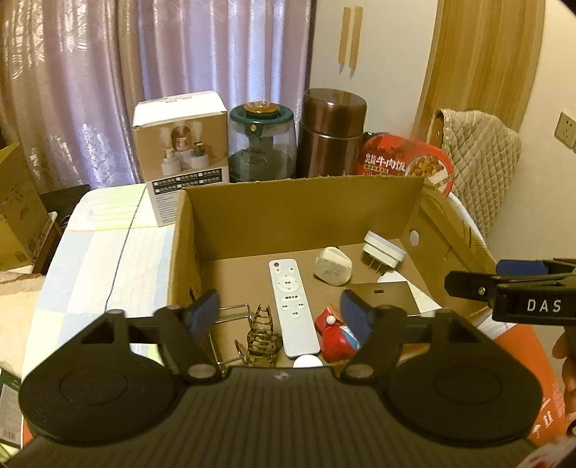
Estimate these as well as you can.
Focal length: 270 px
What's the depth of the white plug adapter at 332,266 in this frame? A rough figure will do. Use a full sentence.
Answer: The white plug adapter at 332,266 sits 13 inches from the camera.
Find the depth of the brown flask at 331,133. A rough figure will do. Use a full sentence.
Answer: The depth at the brown flask at 331,133 is 16 inches.
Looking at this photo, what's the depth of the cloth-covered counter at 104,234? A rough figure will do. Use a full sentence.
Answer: The range from the camera to the cloth-covered counter at 104,234 is 15 inches.
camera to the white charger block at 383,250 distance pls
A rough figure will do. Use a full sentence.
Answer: From where the picture was taken, the white charger block at 383,250 is about 13 inches away.
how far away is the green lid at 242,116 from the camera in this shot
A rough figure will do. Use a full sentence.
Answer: The camera sees the green lid at 242,116 at a depth of 15 inches.
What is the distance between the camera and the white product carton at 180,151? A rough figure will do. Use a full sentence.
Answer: The distance between the lens and the white product carton at 180,151 is 14 inches.
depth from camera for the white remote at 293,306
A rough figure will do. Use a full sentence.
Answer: The range from the camera to the white remote at 293,306 is 12 inches.
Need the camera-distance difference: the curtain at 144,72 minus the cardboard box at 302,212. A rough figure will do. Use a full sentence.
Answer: Measured from the camera, the curtain at 144,72 sits behind the cardboard box at 302,212 by 24 inches.
